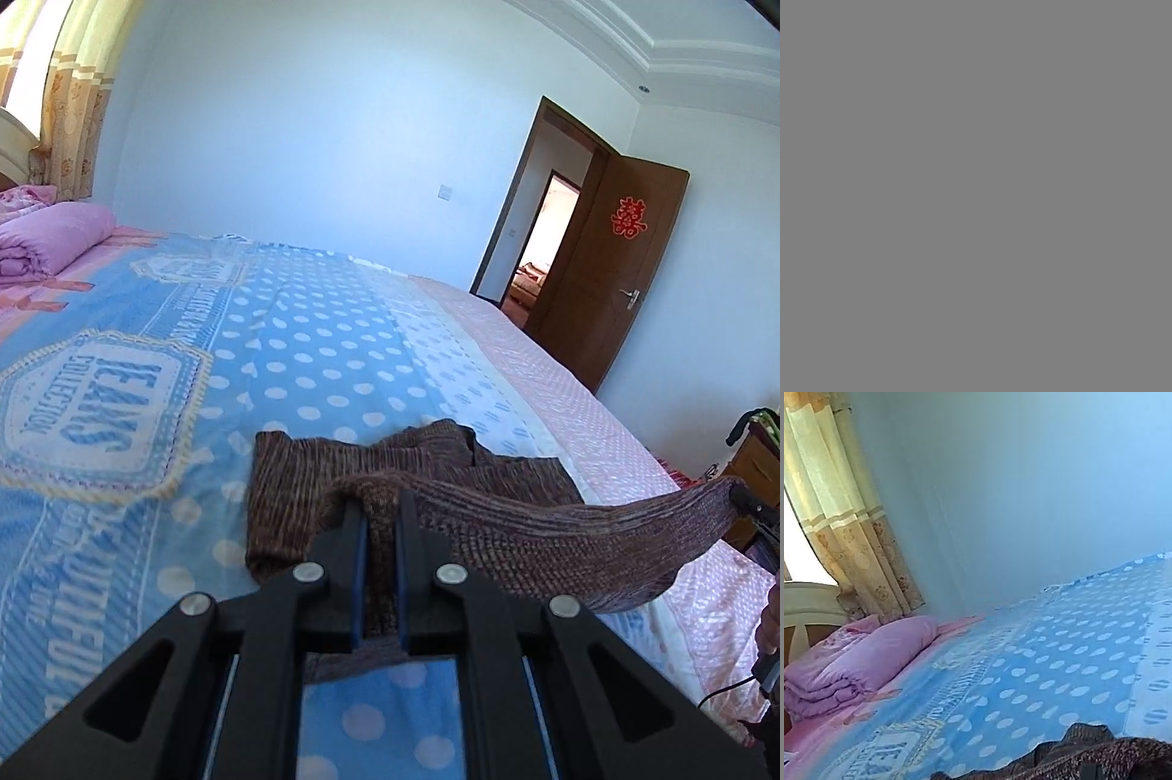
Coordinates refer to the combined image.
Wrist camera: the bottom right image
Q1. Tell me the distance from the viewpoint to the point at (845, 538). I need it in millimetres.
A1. 1865 millimetres

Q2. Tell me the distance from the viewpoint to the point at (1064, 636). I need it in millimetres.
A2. 908 millimetres

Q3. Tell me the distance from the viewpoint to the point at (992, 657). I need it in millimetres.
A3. 962 millimetres

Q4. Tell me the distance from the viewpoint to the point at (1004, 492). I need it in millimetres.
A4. 2412 millimetres

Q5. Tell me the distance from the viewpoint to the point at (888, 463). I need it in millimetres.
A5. 2471 millimetres

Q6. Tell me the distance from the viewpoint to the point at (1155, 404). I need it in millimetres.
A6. 1911 millimetres

